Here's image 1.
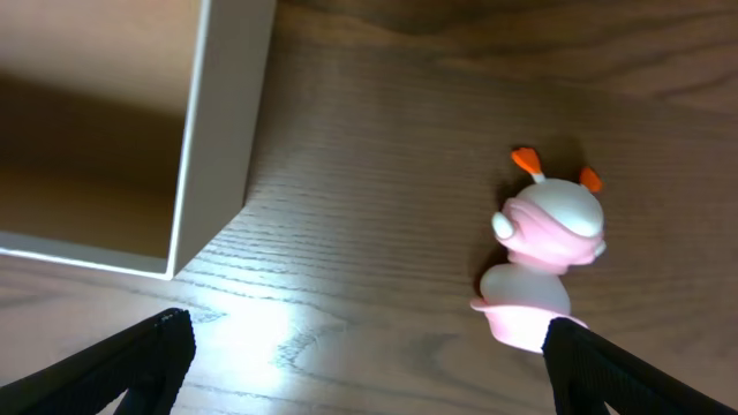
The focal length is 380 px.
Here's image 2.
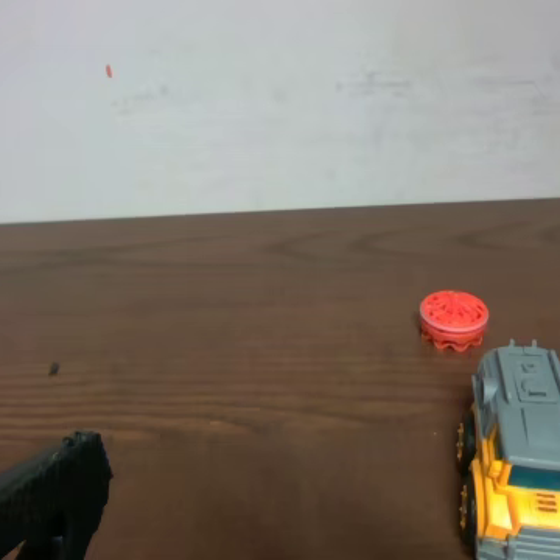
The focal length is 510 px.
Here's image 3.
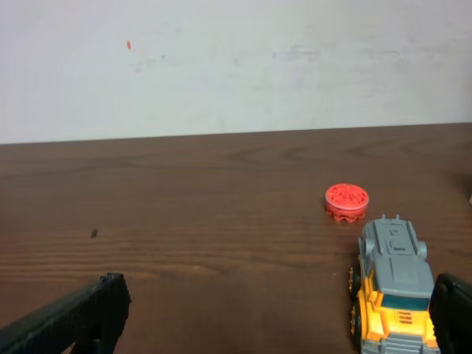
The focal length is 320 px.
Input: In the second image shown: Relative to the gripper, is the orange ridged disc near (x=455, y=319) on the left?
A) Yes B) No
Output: B)
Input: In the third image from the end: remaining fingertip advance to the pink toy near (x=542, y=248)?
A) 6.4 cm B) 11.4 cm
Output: B)
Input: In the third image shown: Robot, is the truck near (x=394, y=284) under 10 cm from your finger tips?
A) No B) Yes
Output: A)
